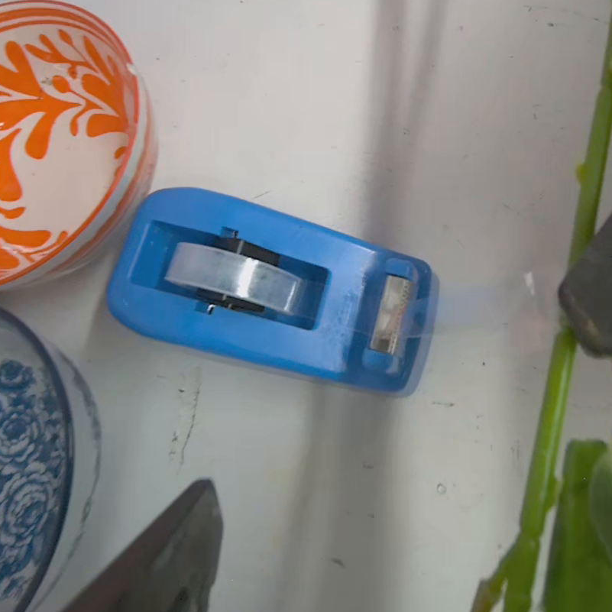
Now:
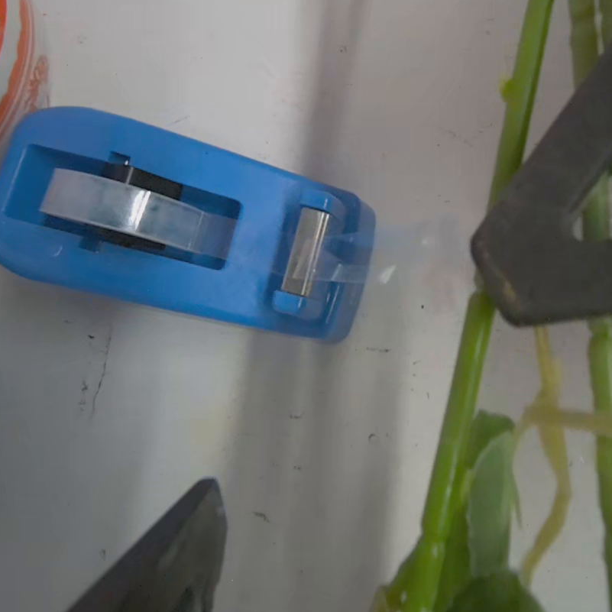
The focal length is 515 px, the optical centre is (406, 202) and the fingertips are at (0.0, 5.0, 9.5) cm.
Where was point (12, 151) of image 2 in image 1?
[136, 226]
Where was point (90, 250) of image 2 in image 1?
[202, 312]
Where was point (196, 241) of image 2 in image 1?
[292, 304]
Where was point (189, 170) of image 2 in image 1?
[286, 241]
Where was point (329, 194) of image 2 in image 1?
[409, 262]
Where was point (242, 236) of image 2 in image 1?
[330, 300]
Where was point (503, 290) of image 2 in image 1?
[587, 327]
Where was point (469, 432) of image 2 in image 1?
[563, 453]
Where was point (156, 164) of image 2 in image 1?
[259, 237]
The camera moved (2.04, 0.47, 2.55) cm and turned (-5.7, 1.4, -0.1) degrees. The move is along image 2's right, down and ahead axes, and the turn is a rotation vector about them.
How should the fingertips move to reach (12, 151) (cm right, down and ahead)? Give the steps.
Same point in image 1: (136, 226)
Lens distortion: small
With the camera's turn undone = (136, 226) rotated by (5.7, -1.4, 0.1) degrees = (120, 174)
Disparity in x = 120 − 12 = 108 px
Pixels from centre = 120 − 406 = -286 px
Depth = (focal length × move right − pixels from centre × move ahead) ÷ disparity = (515 × 2.04 − (-286) × 2.55) ÷ 108 = (1050.6 − (-729.3)) ÷ 108 = 1779.9 ÷ 108 = 16.5 cm
Right of the camera = (x − centre x) × depth ÷ focal length = (12 − 406) × 16.5 ÷ 515 = -12.6 cm
Down from the camera = (y − centre y) × depth ÷ focal length = (151 − 202) × 16.5 ÷ 515 = -1.6 cm
Offset = (right, down, depth) − fingertips = (-12.6, -1.6, 16.5) − (0.0, 5.0, 9.5) = (-12.6, -6.6, 7.0) cm
Between the fingers? no
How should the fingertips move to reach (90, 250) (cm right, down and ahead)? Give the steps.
Same point in image 1: (202, 312)
Lens distortion: small
With the camera's turn undone = (202, 312) rotated by (5.7, -1.4, 0.1) degrees = (191, 260)
Disparity in x = 191 − 90 = 101 px
Pixels from centre = 191 − 406 = -215 px
Depth = (focal length × move right − pixels from centre × move ahead) ÷ disparity = (515 × 2.04 − (-215) × 2.55) ÷ 101 = (1050.6 − (-548.25)) ÷ 101 = 1598.85 ÷ 101 = 15.8 cm
Right of the camera = (x − centre x) × depth ÷ focal length = (90 − 406) × 15.8 ÷ 515 = -9.7 cm
Down from the camera = (y − centre y) × depth ÷ focal length = (250 − 202) × 15.8 ÷ 515 = 1.5 cm
Offset = (right, down, depth) − fingertips = (-9.7, 1.5, 15.8) − (0.0, 5.0, 9.5) = (-9.7, -3.5, 6.3) cm
Between the fingers? no
